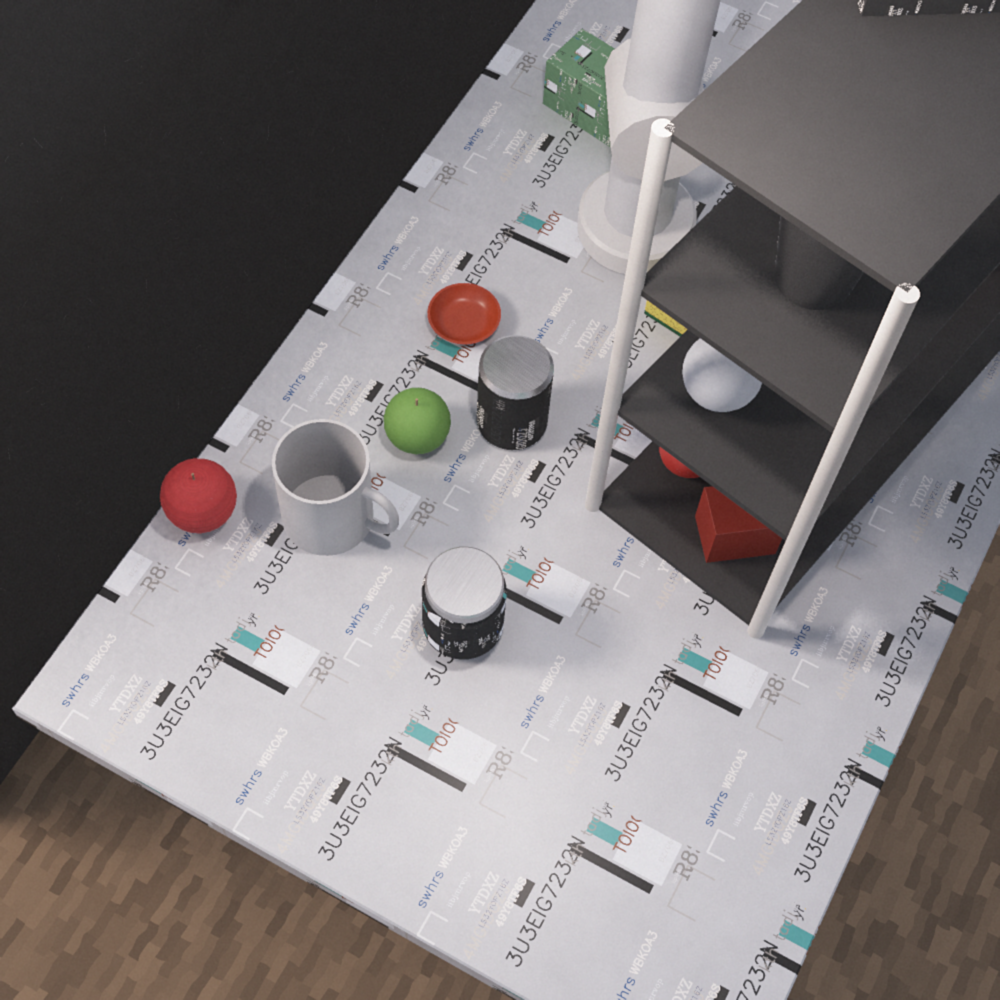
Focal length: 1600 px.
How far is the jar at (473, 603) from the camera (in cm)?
148.4
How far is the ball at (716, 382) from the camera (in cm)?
141.1
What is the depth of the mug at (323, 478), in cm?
161.2
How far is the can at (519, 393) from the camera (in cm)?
157.8
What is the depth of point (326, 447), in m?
1.570
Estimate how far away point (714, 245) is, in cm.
130.3
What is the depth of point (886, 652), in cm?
155.5
